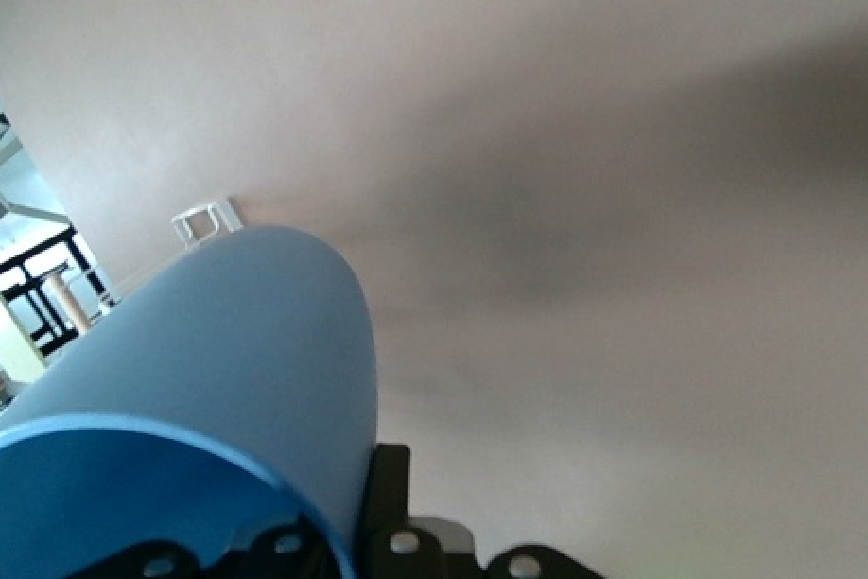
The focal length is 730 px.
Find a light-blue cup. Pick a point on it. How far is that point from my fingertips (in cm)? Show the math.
Where the fingertips would meet: at (368, 489), depth: about 16.4 cm
Light-blue cup: at (208, 419), depth: about 11.2 cm
Forward = object depth - fingertip depth = 11.2 - 16.4 = -5.2 cm
Right of the fingertips: about -2.1 cm
Down from the fingertips: about -3.0 cm
Total distance = sqrt(forward^2 + right^2 + down^2) = sqrt((-5.2)^2 + (-2.1)^2 + (-3.0)^2) = 6.4 cm
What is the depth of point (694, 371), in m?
0.468
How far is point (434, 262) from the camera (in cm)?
59.6
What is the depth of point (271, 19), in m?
0.578
